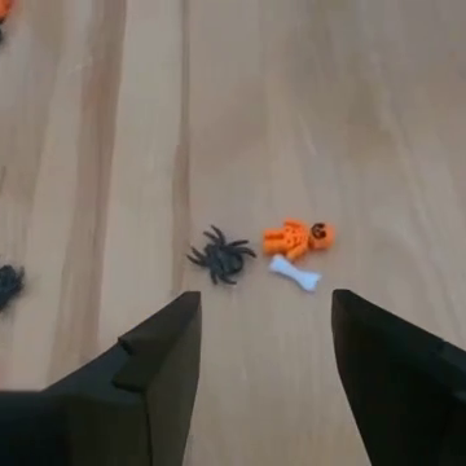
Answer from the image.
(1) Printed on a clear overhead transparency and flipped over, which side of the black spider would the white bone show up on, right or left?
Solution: left
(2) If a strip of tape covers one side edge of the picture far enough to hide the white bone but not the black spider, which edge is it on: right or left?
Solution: right
